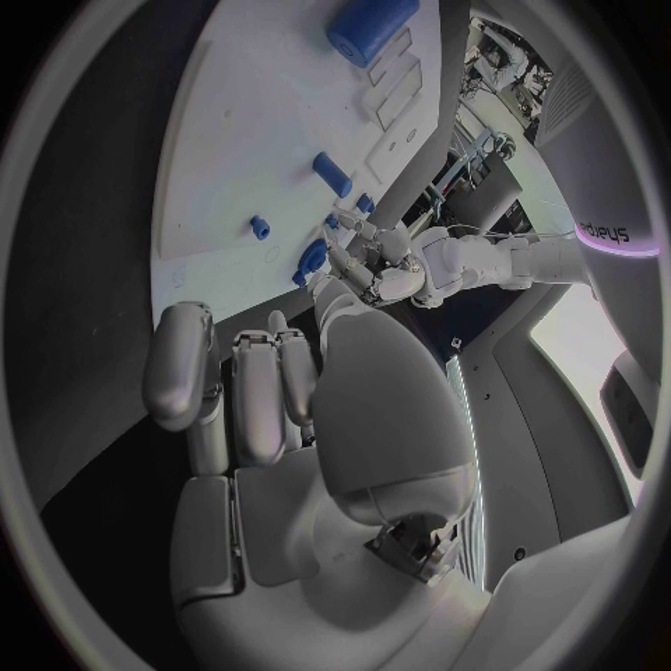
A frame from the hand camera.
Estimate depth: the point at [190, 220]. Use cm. Roughly 9 cm from the viewpoint.
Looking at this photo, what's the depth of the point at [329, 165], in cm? Roughly 13 cm.
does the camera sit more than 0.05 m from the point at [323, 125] yes
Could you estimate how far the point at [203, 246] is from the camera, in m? About 0.11 m.
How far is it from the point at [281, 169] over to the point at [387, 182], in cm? About 27 cm apart.
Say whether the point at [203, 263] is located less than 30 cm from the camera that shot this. yes
